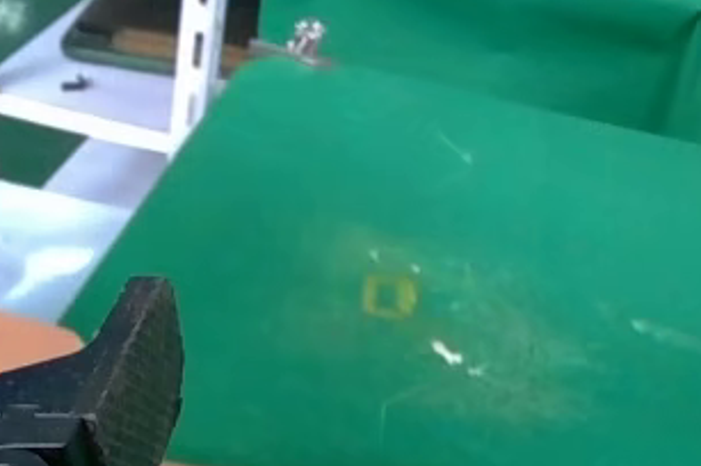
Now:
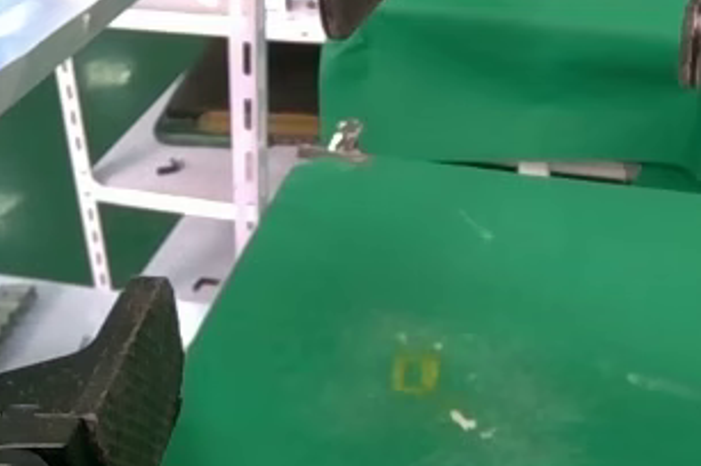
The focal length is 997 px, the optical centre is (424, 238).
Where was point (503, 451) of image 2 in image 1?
[496, 391]
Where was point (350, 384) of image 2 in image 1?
[312, 300]
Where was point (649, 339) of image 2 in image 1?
[652, 285]
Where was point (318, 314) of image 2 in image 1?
[274, 218]
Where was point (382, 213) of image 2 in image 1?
[347, 121]
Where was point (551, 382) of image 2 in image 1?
[546, 320]
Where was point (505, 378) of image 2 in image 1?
[494, 310]
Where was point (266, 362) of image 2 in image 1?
[210, 264]
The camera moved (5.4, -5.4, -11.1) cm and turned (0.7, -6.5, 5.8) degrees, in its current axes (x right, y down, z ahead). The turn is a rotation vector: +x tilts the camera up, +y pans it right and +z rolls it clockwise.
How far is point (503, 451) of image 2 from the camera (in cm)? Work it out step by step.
Same point in image 1: (496, 391)
Lens distortion: small
With the camera's turn undone = (496, 391) rotated by (-0.7, 6.5, -5.8) degrees = (627, 392)
Parallax in x = 627 - 503 = 124 px
Pixels from centre = 627 - 424 = 203 px
Depth = (focal length · move right - pixels from centre · move ahead) / parallax = (997 · 5.4 - 203 · (-11.1)) / 124 = (5383.8 - (-2253.3)) / 124 = 7637.1 / 124 = 61.6 cm
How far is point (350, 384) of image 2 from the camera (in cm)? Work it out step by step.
Same point in image 1: (312, 300)
Lens distortion: small
With the camera's turn undone = (312, 300) rotated by (-0.7, 6.5, -5.8) degrees = (433, 317)
Parallax in x = 433 - 350 = 83 px
Pixels from centre = 433 - 424 = 9 px
Depth = (focal length · move right - pixels from centre · move ahead) / parallax = (997 · 5.4 - 9 · (-11.1)) / 83 = (5383.8 - (-99.9)) / 83 = 5483.7 / 83 = 66.1 cm
